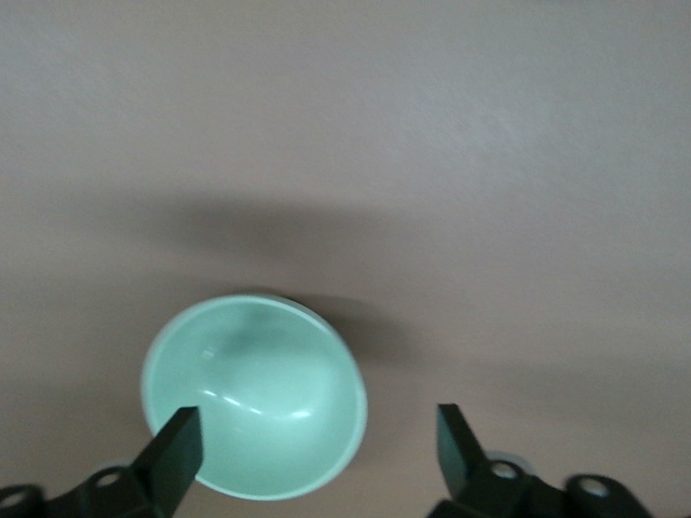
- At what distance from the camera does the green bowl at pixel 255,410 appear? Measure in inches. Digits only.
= 11.7
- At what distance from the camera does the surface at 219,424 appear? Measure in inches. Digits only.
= 11.4
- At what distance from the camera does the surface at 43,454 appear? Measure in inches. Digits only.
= 12.9
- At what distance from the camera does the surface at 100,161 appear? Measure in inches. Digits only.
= 10.9
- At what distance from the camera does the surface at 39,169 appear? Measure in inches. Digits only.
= 11.1
